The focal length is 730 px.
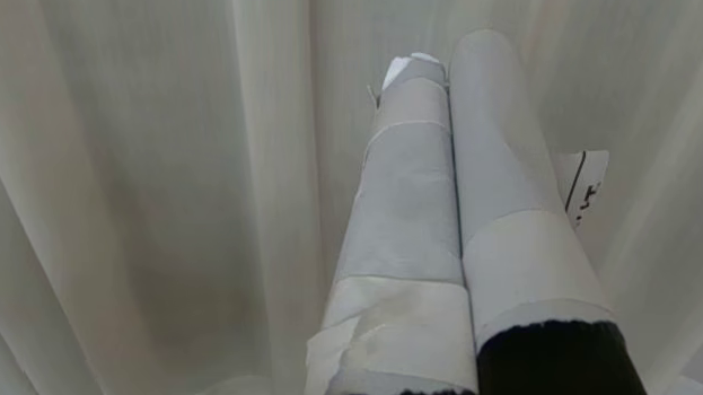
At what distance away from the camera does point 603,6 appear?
50.7cm

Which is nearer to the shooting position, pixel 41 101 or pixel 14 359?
pixel 41 101

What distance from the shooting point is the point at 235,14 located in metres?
0.532

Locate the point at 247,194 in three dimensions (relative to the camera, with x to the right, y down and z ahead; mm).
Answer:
(-100, -4, 714)

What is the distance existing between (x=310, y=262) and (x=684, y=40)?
414 mm

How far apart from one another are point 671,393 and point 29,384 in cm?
85.1

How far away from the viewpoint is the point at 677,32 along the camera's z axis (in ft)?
1.676

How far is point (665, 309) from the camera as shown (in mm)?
805

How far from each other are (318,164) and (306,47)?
0.457 feet

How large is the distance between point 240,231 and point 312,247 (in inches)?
3.25

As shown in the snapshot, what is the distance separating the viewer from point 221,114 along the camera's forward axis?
63.2 centimetres

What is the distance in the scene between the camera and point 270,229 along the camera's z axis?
71.1 cm

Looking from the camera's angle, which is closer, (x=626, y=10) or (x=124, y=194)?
(x=626, y=10)

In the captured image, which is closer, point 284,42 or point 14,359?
point 284,42

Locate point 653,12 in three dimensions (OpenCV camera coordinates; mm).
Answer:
(220, -134, 503)

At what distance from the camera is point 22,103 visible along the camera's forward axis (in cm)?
55.7

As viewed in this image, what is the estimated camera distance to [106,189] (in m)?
0.684

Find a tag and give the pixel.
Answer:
(585, 185)
